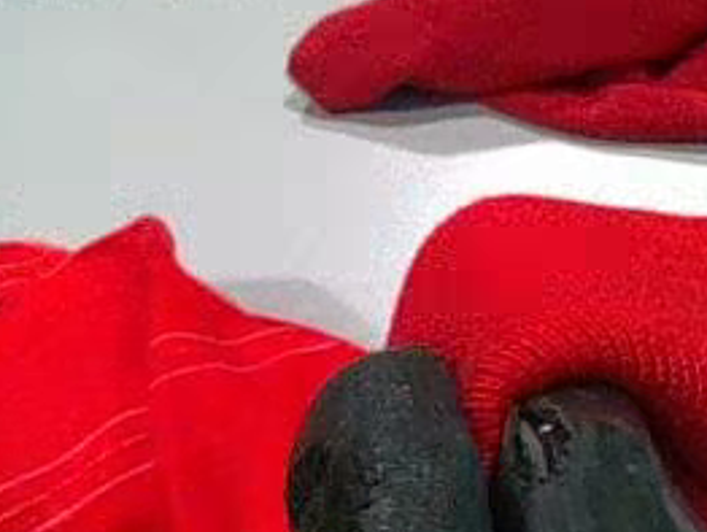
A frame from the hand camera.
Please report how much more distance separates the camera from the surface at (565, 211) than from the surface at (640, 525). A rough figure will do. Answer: approximately 0.04 meters
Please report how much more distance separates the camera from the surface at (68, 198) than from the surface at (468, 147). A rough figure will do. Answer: approximately 0.09 meters
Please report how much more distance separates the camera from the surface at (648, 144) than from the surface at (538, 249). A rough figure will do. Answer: approximately 0.29 meters
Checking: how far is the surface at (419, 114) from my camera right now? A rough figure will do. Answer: approximately 0.45 meters
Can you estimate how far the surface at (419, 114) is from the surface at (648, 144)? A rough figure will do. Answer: approximately 0.10 meters
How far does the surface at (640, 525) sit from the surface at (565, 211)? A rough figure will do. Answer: approximately 0.05 meters
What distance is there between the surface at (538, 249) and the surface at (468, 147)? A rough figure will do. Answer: approximately 0.33 meters
